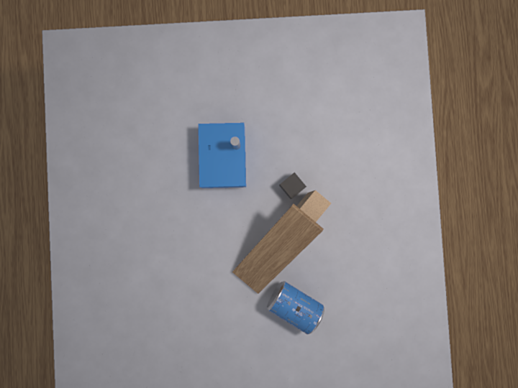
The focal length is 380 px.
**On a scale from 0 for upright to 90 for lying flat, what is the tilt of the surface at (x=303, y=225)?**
Around 56°.

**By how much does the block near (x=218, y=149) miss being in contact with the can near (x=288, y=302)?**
Around 9.1 inches.

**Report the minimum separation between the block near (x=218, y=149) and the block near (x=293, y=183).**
Around 3.0 inches.

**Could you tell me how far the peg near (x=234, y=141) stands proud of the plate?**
Around 2.3 inches.

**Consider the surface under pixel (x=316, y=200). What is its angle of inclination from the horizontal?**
Around 0°.

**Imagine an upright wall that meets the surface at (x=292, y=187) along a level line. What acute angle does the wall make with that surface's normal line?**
Around 0°.

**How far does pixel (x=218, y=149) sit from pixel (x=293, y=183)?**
Around 7.3 inches.

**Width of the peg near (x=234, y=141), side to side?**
Around 0.7 inches.

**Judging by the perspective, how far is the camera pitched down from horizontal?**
Around 88°.

